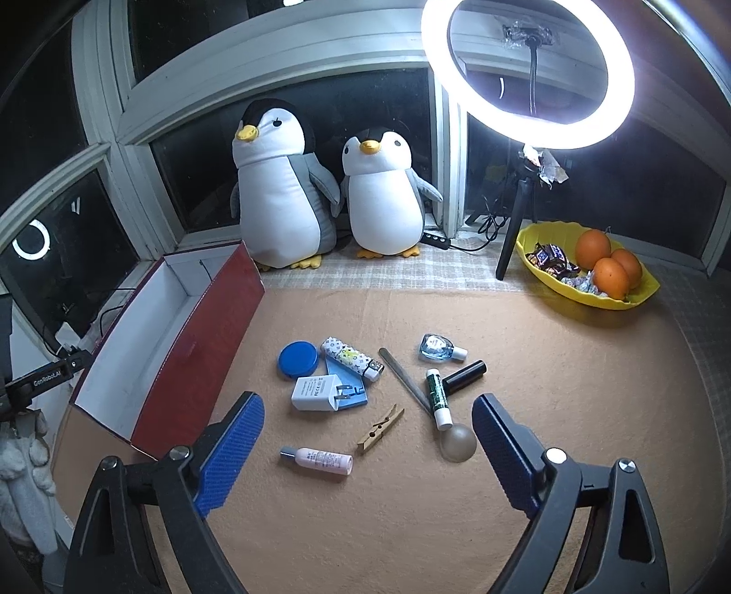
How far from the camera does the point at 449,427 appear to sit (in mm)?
256

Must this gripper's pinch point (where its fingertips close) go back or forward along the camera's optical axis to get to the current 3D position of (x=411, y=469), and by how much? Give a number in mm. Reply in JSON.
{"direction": "forward", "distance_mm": 115}

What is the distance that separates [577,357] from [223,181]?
0.737 metres

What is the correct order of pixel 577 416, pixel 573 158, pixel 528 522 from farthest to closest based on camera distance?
1. pixel 573 158
2. pixel 577 416
3. pixel 528 522

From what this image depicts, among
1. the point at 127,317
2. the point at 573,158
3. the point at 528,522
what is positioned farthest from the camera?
the point at 573,158

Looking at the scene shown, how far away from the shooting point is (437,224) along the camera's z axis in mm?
512

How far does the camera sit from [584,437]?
0.740 feet

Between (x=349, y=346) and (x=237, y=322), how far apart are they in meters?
0.169

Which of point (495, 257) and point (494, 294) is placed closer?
point (494, 294)

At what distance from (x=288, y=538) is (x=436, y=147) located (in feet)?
1.867

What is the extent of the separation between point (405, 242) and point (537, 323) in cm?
24.1

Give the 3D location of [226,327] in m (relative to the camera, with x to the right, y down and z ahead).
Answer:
(-0.187, 0.015, 0.343)

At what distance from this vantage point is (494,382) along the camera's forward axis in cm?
29.5

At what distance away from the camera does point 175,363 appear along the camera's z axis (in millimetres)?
247

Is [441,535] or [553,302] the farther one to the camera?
[553,302]

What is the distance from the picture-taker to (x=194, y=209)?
0.590 metres

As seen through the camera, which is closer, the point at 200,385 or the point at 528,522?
the point at 528,522

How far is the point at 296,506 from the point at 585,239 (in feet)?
1.889

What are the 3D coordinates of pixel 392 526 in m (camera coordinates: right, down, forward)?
(0.023, 0.193, 0.207)

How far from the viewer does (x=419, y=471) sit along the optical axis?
24.2 centimetres

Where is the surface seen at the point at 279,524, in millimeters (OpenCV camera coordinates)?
(-86, 204, 213)

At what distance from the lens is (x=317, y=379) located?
0.298 metres

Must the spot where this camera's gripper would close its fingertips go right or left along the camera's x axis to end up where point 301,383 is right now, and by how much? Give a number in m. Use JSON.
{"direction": "left", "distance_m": 0.074}

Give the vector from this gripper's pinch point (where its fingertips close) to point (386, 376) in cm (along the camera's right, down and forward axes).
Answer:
(2.1, 3.3, 19.2)

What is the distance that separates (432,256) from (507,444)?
16.66 inches

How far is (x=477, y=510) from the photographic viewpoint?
205 millimetres

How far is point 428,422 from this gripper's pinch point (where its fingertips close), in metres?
0.176
